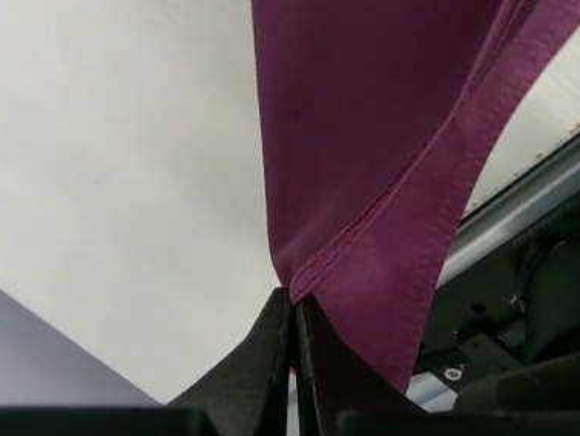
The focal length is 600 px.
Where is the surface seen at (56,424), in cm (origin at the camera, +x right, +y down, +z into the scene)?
(-1.3, 1.1, 3.3)

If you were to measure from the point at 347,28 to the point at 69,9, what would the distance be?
13.3 centimetres

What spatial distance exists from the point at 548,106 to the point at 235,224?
0.153 m

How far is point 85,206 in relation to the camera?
0.325m

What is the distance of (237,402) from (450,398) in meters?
0.272

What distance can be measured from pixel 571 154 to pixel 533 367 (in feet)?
0.339

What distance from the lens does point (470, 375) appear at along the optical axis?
177 mm

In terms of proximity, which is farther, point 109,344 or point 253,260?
point 109,344

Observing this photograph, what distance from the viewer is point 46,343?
0.427 meters

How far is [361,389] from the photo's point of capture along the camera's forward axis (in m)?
0.084

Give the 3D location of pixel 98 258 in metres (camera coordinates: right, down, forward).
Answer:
(-0.109, 0.023, 0.347)

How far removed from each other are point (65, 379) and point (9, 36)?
24.6 cm

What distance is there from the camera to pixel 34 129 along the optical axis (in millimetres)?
304

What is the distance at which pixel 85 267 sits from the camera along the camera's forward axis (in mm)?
355

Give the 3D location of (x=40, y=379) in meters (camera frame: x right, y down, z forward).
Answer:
(-0.170, 0.111, 0.412)

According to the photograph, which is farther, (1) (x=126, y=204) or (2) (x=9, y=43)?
(1) (x=126, y=204)

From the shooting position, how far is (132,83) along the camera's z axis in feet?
0.890

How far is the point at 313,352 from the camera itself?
0.099 metres

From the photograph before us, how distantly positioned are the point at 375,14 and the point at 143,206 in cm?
17.0

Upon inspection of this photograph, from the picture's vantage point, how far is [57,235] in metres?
0.345

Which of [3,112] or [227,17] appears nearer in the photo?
[227,17]

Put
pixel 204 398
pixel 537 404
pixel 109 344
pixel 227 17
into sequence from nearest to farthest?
pixel 204 398
pixel 537 404
pixel 227 17
pixel 109 344

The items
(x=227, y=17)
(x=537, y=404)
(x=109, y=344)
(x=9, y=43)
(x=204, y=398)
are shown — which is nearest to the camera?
(x=204, y=398)
